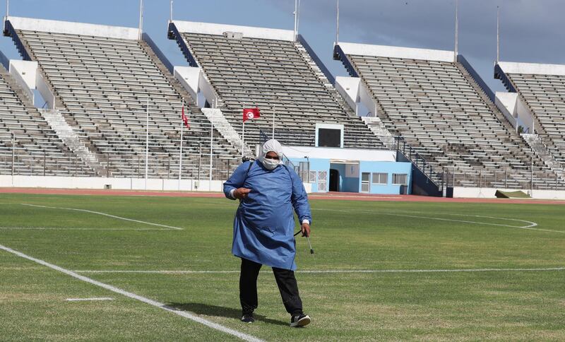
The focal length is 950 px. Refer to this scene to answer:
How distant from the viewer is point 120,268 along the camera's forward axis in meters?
14.8

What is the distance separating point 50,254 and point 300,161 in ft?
186

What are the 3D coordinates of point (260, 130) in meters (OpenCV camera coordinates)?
(-1.75, -3.30, 77.06)

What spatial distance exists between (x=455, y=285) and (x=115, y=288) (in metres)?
4.86

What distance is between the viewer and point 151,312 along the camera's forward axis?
10258 mm

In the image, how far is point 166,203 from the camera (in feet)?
140

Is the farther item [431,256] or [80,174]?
[80,174]

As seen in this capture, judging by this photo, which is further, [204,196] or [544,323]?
[204,196]

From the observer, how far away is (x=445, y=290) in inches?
509

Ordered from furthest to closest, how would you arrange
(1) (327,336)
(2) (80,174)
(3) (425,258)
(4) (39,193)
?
(2) (80,174), (4) (39,193), (3) (425,258), (1) (327,336)

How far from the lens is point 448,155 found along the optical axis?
262 ft

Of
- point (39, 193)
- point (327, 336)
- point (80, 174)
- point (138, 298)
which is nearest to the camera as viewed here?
point (327, 336)

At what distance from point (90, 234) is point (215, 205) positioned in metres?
20.9

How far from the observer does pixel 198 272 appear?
1469 centimetres

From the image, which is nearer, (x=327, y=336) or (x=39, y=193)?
(x=327, y=336)

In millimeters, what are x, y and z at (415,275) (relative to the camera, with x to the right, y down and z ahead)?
(2082, 1640, 14836)

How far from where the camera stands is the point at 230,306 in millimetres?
11102

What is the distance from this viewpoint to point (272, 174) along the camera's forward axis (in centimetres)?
1015

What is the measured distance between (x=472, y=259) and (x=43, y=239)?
8916 mm

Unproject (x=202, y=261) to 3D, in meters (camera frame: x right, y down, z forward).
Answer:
(-1.39, 1.57, 16.50)

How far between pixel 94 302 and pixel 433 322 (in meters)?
3.88

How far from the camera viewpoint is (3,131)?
66.8 metres

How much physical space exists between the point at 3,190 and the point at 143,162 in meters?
13.9
